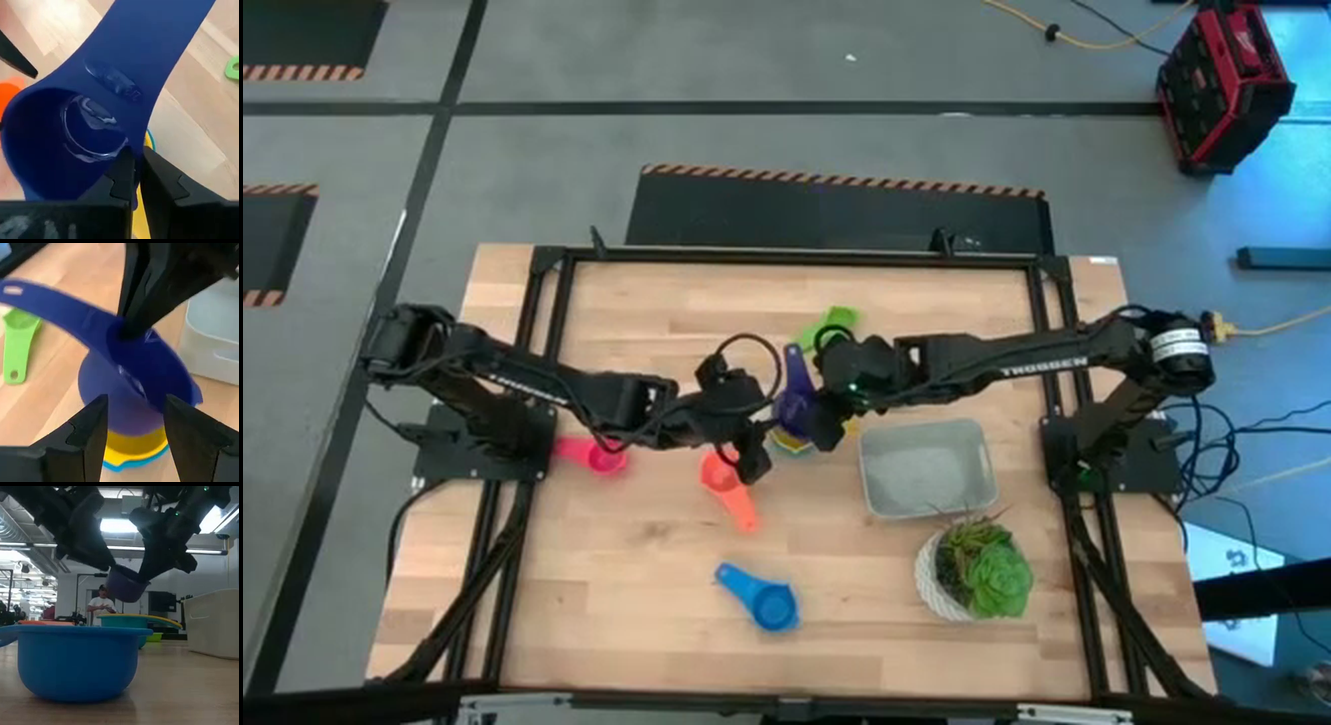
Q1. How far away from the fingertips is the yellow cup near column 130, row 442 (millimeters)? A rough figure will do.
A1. 85

